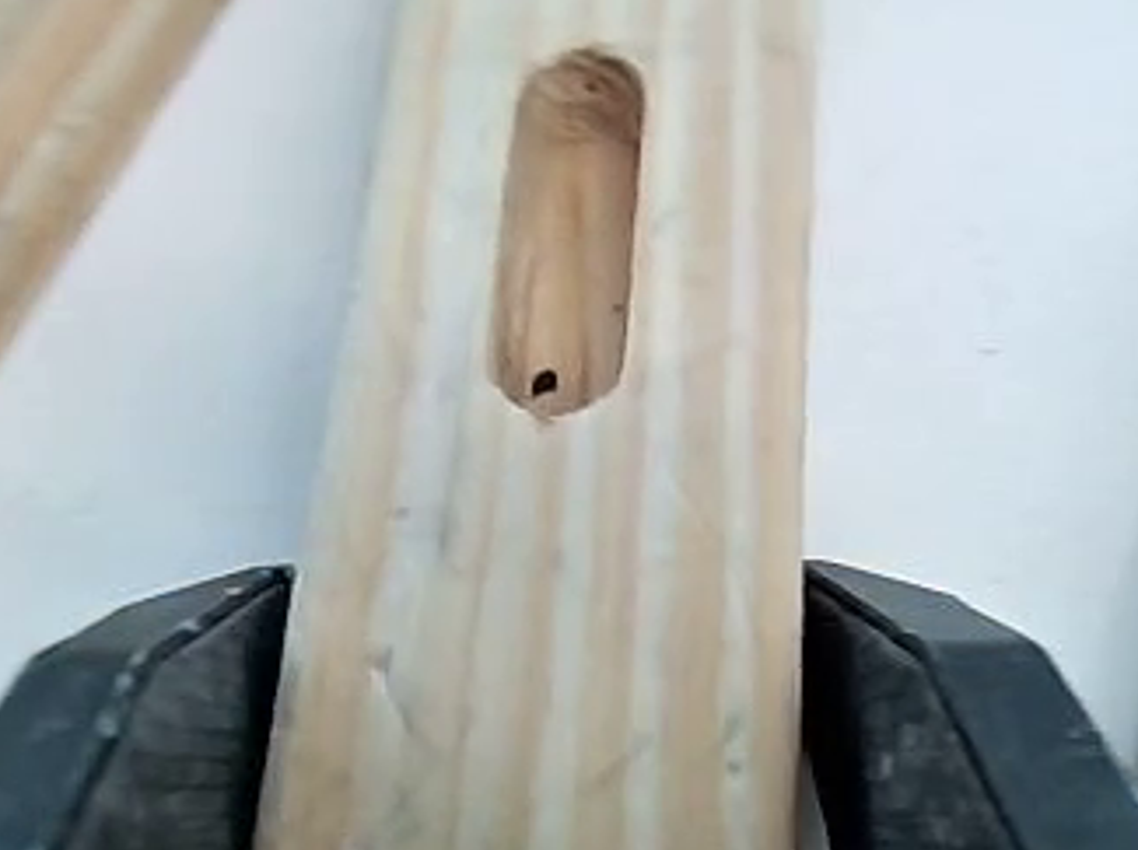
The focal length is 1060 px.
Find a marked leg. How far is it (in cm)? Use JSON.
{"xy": [576, 529], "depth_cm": 8.6}
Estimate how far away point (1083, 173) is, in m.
0.117
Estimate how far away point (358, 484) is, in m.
0.091
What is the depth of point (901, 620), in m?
0.078
